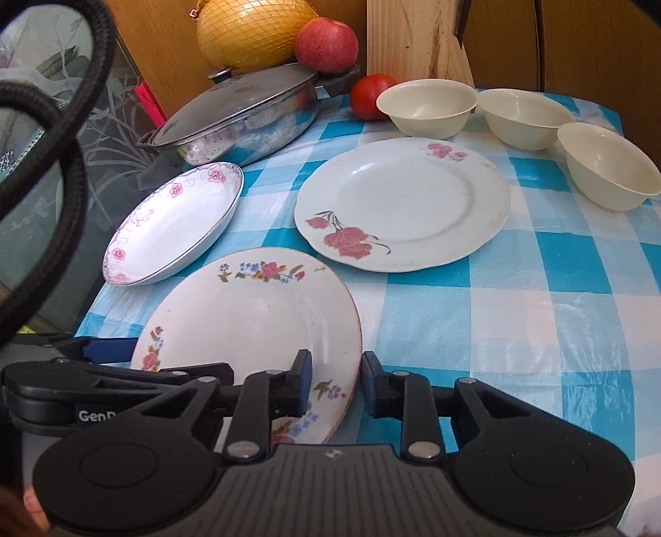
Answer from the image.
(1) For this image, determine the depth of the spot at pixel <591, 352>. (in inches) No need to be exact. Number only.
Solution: 5
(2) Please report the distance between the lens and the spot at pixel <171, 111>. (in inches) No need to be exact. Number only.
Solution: 22
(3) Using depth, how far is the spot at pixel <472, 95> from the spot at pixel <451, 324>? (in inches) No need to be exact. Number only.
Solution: 11
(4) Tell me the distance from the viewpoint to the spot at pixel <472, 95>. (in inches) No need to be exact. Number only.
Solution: 11
